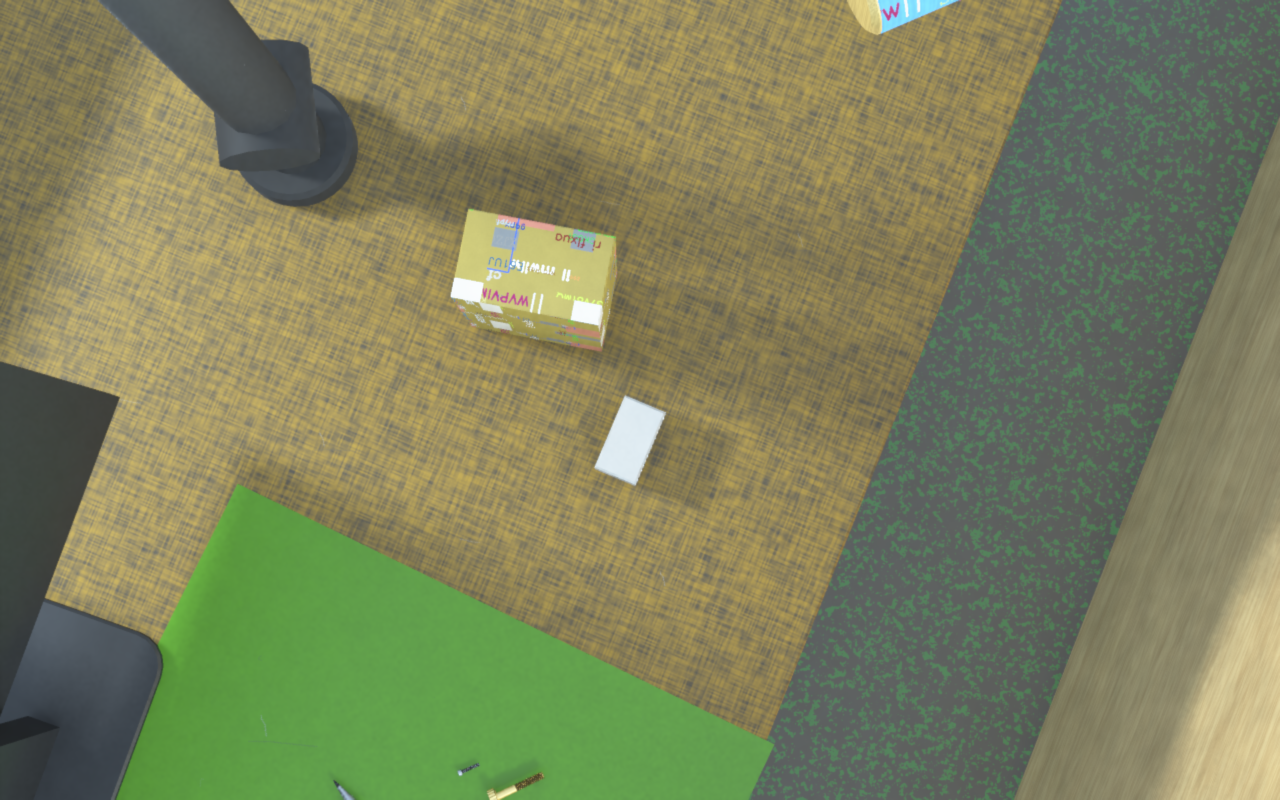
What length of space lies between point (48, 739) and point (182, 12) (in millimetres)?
608

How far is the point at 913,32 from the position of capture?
57.65 inches

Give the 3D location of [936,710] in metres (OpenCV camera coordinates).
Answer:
(0.321, 0.336, 2.114)

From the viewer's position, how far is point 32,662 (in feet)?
4.643

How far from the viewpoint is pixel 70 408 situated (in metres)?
1.264

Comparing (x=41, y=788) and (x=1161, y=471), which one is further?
(x=1161, y=471)

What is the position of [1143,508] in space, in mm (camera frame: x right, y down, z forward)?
(531, 115, 2062)

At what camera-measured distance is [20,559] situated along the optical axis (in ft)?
4.169

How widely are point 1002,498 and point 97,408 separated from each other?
1.116m

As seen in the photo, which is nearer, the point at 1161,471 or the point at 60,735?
the point at 60,735

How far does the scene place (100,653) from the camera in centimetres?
141.6

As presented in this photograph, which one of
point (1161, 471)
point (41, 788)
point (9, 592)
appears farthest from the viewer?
point (1161, 471)

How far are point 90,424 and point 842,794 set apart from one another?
3.494 ft

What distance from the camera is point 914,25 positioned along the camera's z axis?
1.465 meters

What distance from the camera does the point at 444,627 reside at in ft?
4.687

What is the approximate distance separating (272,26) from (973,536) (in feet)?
3.337

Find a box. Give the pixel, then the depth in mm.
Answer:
(535, 279), 1271 mm

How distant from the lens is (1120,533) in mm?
2116
